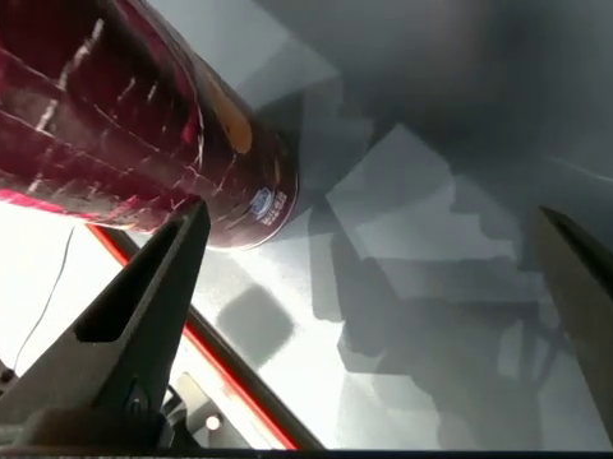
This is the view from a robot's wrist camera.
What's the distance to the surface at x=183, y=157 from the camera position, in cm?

Approximately 12.2 centimeters

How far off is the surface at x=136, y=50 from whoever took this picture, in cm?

Approximately 9.5 centimeters

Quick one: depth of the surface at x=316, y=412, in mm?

Approximately 208 millimeters

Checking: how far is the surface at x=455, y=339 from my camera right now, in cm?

Approximately 20.2 centimeters

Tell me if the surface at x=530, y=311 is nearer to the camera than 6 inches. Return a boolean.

False

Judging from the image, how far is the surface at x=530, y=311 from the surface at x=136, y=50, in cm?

Approximately 19.8 centimeters

